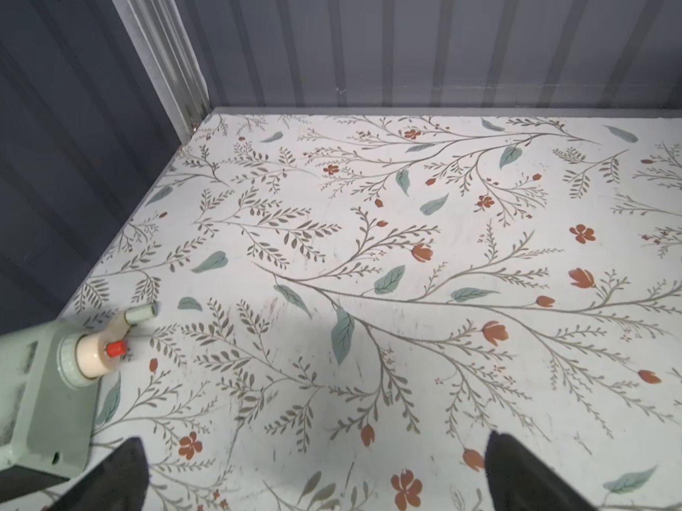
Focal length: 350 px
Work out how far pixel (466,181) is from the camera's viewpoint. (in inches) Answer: around 12.4 in
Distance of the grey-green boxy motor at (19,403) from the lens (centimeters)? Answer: around 17.1 cm
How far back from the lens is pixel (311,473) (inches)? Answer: around 7.5 in
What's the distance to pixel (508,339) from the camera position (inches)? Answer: around 8.9 in
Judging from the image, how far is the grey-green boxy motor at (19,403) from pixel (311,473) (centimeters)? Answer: around 16.0 cm
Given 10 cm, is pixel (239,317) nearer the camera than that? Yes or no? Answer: no
